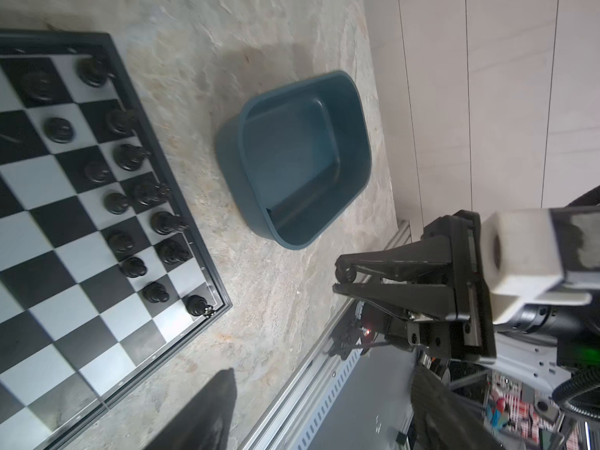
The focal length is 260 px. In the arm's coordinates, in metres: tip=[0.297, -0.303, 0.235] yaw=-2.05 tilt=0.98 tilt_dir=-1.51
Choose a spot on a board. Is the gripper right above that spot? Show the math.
Board: pixel (91, 267)
Going straight down, the gripper lands at: (130, 296)
Error right in the picture ≈ -0.025 m
Error up in the picture ≈ 0.026 m
Picture right, in the arm's axes = (cos(yaw), sin(yaw)) = (cos(-2.05), sin(-2.05)) = (-0.461, -0.887)
Picture up, in the arm's axes = (-sin(yaw), cos(yaw)) = (0.887, -0.461)
Move = error right · picture right + error up · picture up = -0.025 · (-0.461, -0.887) + 0.026 · (0.887, -0.461) = (0.035, 0.010) m
New position = tip + move = (0.297, -0.303) + (0.035, 0.010) = (0.332, -0.293) m
Length of the move = √(0.035² + 0.010²) = 0.036 m
Lined up (within 0.02 m)? 0.036 ≥ 0.02, so no
